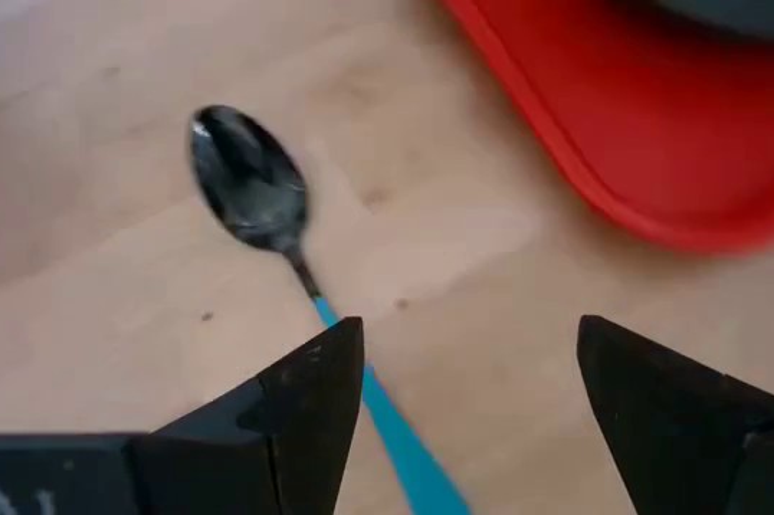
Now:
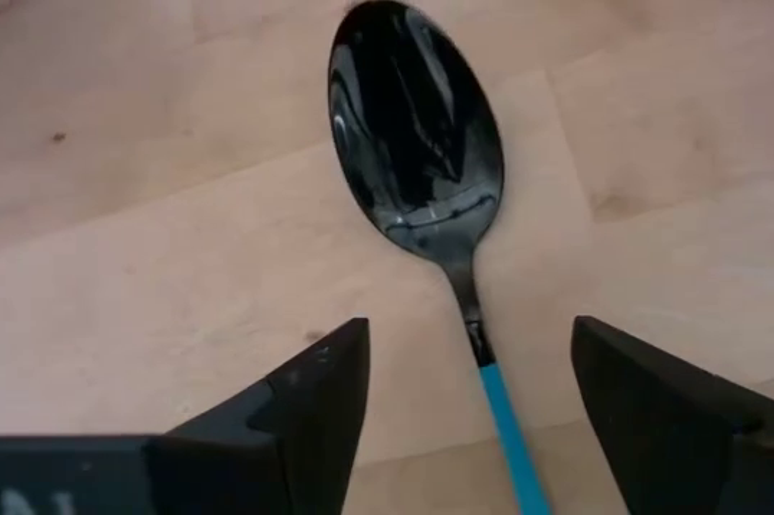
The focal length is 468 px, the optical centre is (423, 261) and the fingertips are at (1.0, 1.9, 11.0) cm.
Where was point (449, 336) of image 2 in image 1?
[294, 297]
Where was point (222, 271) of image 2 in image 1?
[132, 291]
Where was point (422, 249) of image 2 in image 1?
[266, 243]
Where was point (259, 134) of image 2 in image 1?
[143, 199]
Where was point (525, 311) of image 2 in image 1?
[337, 265]
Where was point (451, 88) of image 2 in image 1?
[260, 147]
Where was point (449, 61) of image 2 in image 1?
[256, 131]
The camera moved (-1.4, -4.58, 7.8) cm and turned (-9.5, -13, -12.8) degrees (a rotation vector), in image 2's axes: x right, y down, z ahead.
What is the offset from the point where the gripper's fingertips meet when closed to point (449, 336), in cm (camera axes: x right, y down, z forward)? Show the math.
Match in image 1: (294, 297)
Lens distortion: small
With the camera's turn undone = (294, 297) rotated by (9.5, 13, 12.8) degrees = (406, 203)
Parallax in y = 203 − 336 = -133 px
Pixels from centre = 203 − 261 = -58 px
Depth = (focal length × move down − pixels from centre × move ahead) / parallax = (468 × (-4.58) − (-58) × 7.8) / (-133) = (-2143.44 − (-452.4)) / (-133) = -1691.04 / (-133) = 12.7 cm
Right of the camera = (x − centre x) × depth / focal length = (449 − 423) × 12.7 / 468 = 0.7 cm
Down from the camera = (y − centre y) × depth / focal length = (336 − 261) × 12.7 / 468 = 2.0 cm
From the fingertips = (right, down, depth) − fingertips = (0.7, 2.0, 12.7) − (1.0, 1.9, 11.0) = (-0.3, 0.1, 1.7) cm
Between the fingers? no
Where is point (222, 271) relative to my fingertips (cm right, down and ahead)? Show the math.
Match in image 1: (132, 291)
Lens distortion: small
With the camera's turn undone = (132, 291) rotated by (9.5, 13, 12.8) degrees = (268, 166)
Parallax in y = 166 − 271 = -105 px
Pixels from centre = 166 − 261 = -95 px
Depth = (focal length × move down − pixels from centre × move ahead) / parallax = (468 × (-4.58) − (-95) × 7.8) / (-105) = (-2143.44 − (-741)) / (-105) = -1402.44 / (-105) = 13.4 cm
Right of the camera = (x − centre x) × depth / focal length = (222 − 423) × 13.4 / 468 = -5.8 cm
Down from the camera = (y − centre y) × depth / focal length = (271 − 261) × 13.4 / 468 = 0.3 cm
From the fingertips = (right, down, depth) − fingertips = (-5.8, 0.3, 13.4) − (1.0, 1.9, 11.0) = (-6.8, -1.6, 2.4) cm
Between the fingers? no
